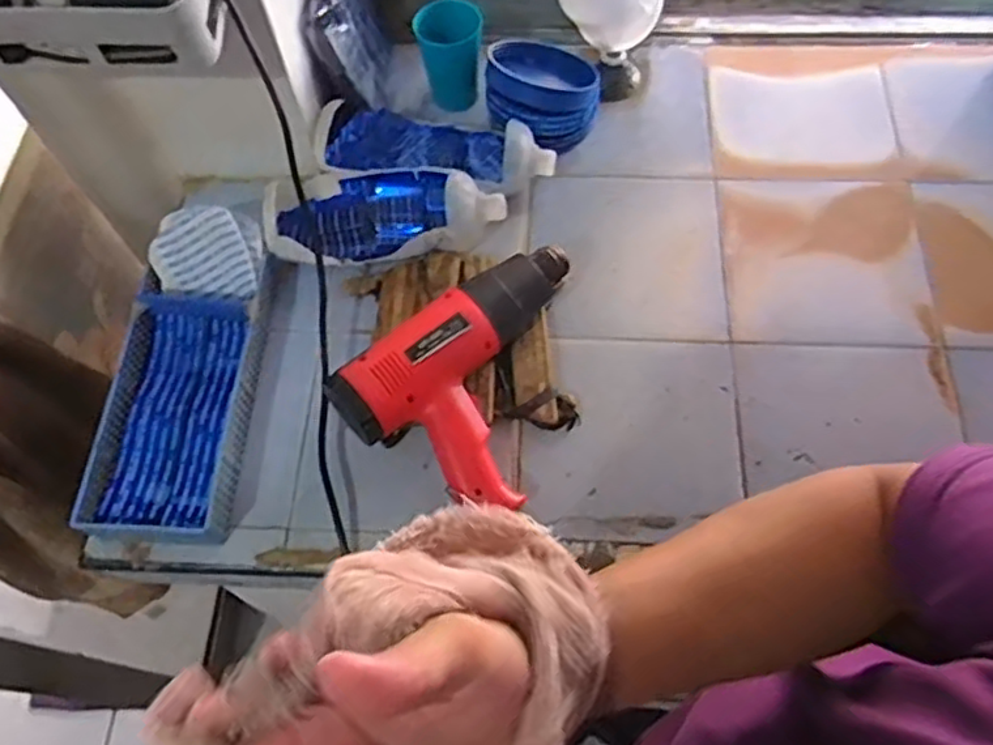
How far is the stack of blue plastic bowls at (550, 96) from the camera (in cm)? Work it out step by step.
Edges: (485, 94), (600, 94)
Real size ≈ 12.6 cm
Size in the image = 600 − 485 = 115 px
Focal length ≈ 780 px
Depth = focal length × real size ÷ size in the image = 780 × 12.6 ÷ 115 = 85.5 cm
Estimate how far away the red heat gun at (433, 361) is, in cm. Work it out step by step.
Edges: (550, 245), (499, 505)
Real size ≈ 23.5 cm
Size in the image = √((550 − 499)² + (505 − 245)²) = 265 px
Depth = focal length × real size ÷ size in the image = 780 × 23.5 ÷ 265 = 69.2 cm
